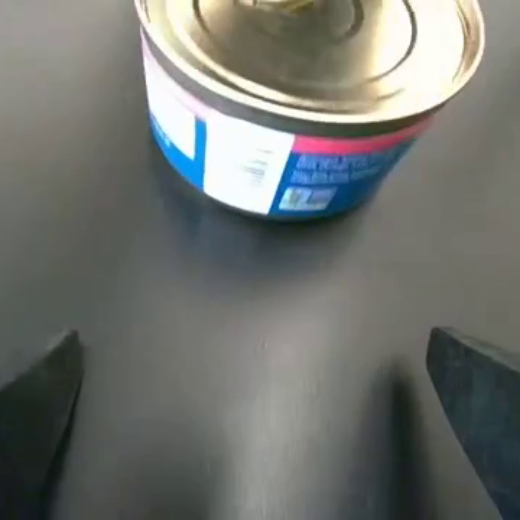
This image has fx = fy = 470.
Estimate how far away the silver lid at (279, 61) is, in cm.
10.5
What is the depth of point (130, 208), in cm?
13.3
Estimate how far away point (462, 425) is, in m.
0.094
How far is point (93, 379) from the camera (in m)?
0.111
